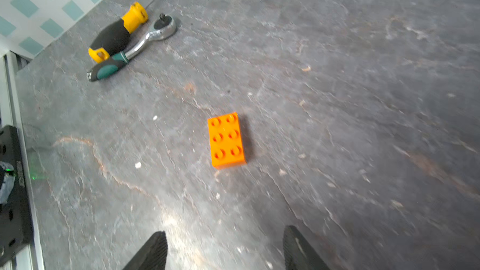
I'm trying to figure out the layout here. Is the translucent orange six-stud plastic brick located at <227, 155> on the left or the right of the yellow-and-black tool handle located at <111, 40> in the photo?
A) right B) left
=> A)
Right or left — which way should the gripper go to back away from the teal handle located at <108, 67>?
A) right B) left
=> A)
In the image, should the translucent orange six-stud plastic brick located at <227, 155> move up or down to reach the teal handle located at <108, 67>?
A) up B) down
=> A)
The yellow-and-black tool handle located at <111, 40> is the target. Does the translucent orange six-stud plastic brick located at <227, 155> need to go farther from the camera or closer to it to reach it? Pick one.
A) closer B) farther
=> B)
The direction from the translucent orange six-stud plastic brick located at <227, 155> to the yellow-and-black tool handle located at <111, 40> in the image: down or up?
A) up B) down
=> A)
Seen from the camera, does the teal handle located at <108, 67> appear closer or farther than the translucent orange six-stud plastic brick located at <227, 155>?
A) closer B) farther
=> B)
